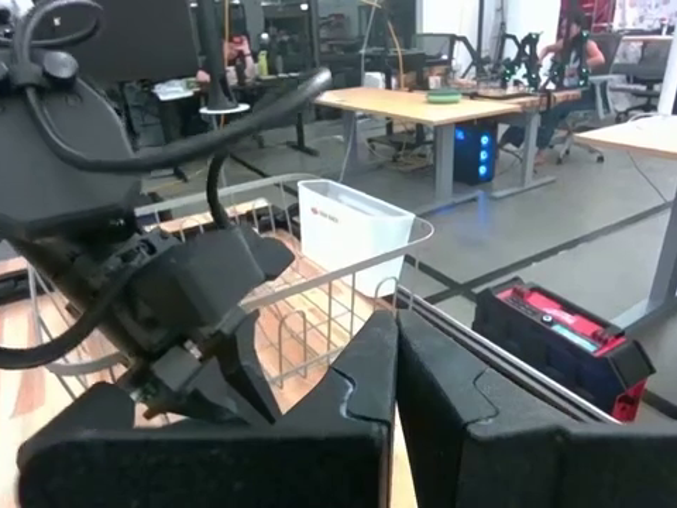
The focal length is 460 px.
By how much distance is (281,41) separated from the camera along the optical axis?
14.584 ft

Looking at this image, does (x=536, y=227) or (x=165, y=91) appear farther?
(x=165, y=91)

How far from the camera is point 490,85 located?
11.049 feet

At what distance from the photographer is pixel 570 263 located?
7.733 feet

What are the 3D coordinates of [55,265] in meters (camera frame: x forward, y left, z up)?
(0.249, 0.149, -0.006)

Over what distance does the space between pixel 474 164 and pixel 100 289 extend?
3.443 meters

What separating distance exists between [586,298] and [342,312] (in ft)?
6.082

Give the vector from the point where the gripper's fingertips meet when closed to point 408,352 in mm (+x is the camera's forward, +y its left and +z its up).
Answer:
(-25, 4, -1)

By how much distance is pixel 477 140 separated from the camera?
3.326 meters

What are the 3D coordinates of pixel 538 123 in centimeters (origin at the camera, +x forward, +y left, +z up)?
(320.8, -143.8, 93.9)

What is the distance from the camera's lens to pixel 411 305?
563 mm

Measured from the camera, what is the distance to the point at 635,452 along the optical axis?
0.112 ft

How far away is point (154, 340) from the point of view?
0.252 meters

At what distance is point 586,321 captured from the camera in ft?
4.263

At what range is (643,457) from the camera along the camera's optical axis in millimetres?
34

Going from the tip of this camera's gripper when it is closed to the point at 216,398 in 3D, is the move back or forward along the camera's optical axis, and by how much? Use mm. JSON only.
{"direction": "forward", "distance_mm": 165}

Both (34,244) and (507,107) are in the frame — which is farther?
(507,107)

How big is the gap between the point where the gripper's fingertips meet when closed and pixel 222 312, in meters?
0.147

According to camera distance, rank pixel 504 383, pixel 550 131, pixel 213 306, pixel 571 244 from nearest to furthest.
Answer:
pixel 504 383 < pixel 213 306 < pixel 571 244 < pixel 550 131

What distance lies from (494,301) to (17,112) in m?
1.411

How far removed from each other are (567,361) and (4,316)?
126.0cm

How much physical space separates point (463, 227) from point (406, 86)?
1.561m

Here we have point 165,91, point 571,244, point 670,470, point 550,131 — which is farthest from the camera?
point 165,91

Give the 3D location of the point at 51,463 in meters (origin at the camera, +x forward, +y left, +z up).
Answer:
(0.036, 0.022, -0.016)

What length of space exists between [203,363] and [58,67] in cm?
16.5

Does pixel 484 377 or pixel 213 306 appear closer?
pixel 484 377

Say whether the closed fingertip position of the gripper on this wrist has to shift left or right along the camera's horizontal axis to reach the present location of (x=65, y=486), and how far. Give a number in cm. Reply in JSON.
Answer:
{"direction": "left", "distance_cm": 3.8}
